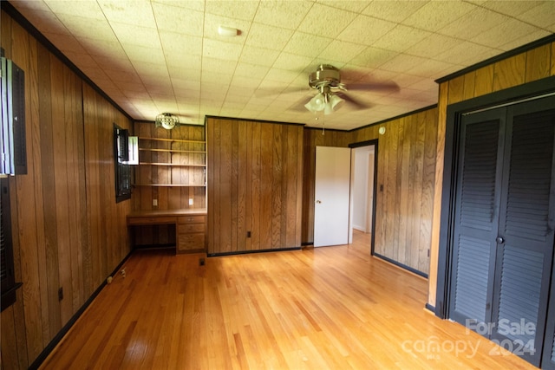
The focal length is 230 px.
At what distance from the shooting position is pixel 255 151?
4.12 metres

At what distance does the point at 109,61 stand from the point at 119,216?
226 centimetres

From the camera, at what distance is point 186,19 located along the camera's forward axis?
146 centimetres

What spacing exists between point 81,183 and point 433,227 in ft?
11.9

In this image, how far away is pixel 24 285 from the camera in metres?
1.49

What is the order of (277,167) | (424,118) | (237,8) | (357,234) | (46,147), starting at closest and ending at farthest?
(237,8), (46,147), (424,118), (277,167), (357,234)

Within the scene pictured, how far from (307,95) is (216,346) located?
273 centimetres

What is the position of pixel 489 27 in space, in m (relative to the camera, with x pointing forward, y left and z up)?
(1.50, -1.38, 1.03)

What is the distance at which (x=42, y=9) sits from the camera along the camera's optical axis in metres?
1.38

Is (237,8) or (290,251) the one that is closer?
(237,8)

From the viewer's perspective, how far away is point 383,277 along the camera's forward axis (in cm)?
328

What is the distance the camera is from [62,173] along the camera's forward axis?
6.34 feet

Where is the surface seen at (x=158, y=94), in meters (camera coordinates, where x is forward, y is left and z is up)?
(2.81, 1.46, 1.12)

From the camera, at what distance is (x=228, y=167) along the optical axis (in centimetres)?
400

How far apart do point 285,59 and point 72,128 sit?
204 centimetres

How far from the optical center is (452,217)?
2240 millimetres

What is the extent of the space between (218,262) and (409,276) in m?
2.92

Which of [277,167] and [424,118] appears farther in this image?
[277,167]

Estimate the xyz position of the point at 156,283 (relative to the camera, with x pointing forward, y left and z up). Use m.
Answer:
(2.94, 1.55, -1.27)

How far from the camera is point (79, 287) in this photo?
2.22m

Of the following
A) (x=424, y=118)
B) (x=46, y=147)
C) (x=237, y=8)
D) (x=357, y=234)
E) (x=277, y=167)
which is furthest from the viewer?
(x=357, y=234)

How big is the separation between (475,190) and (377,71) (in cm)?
140

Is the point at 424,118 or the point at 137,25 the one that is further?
the point at 424,118
